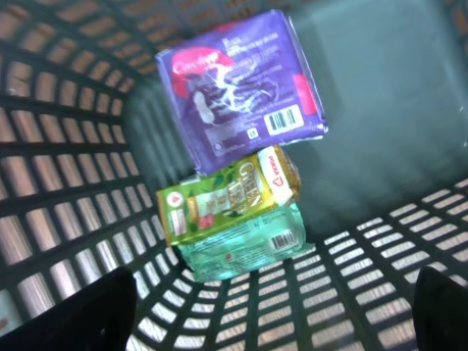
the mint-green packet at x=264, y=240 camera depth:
32.8 cm
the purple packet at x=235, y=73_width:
13.3 cm
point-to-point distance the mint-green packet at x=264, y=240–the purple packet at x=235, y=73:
16.1 cm
